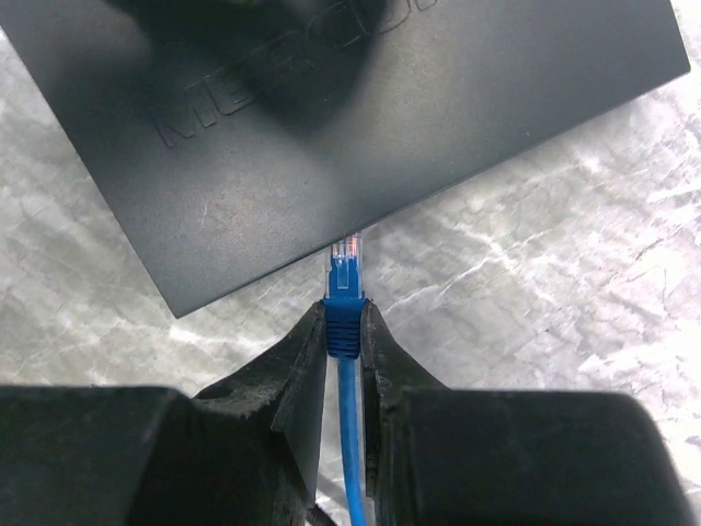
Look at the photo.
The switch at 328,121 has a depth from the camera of 0.12 meters.
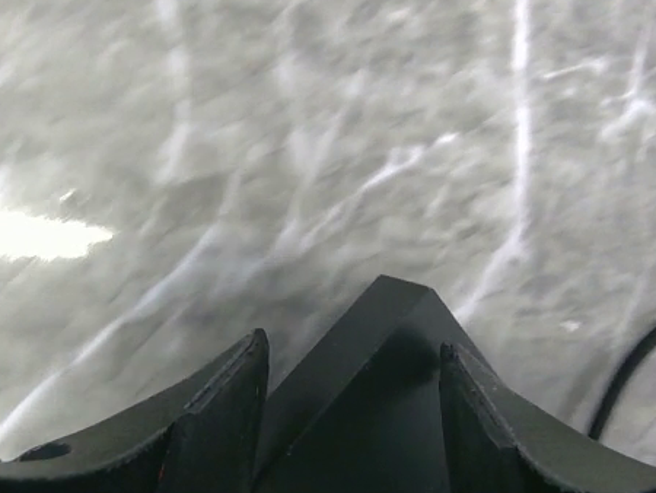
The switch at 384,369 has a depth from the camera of 0.14 meters.
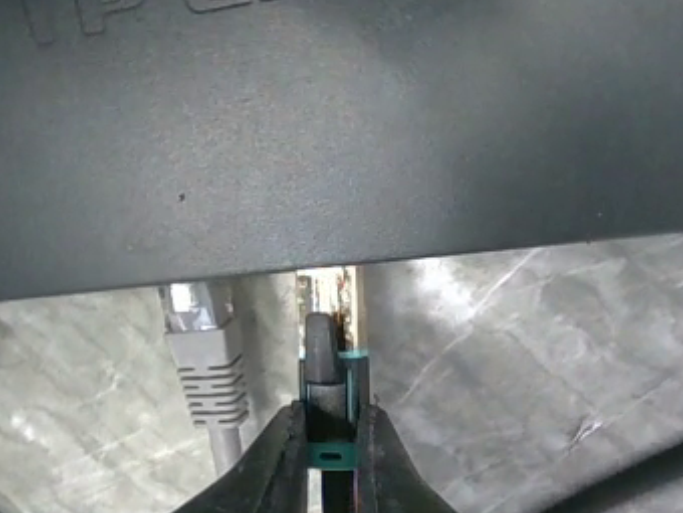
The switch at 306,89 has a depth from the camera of 0.12 meters.
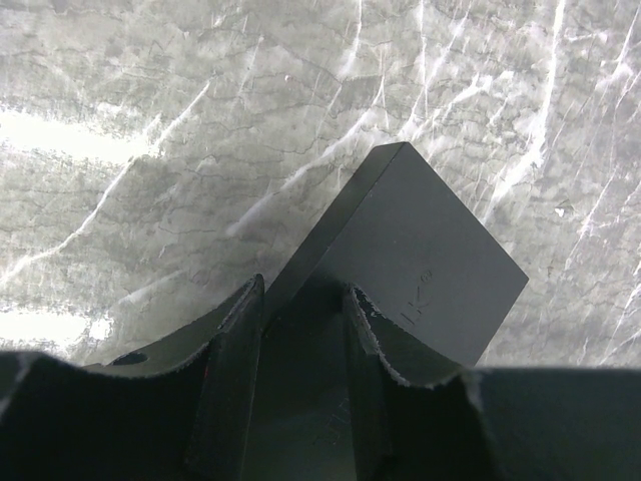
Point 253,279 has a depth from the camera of 0.14 meters.
